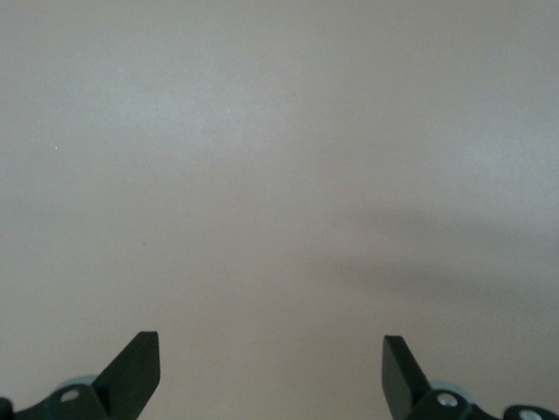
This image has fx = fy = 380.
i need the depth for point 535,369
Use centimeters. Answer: I'd estimate 60 cm.
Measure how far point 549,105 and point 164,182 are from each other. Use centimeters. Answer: Estimated: 61 cm.
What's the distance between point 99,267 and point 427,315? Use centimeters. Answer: The distance is about 55 cm.
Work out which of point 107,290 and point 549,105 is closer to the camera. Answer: Point 549,105 is closer to the camera.
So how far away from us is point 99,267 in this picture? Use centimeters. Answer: 65 cm, roughly.
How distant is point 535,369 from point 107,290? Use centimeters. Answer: I'd say 73 cm.
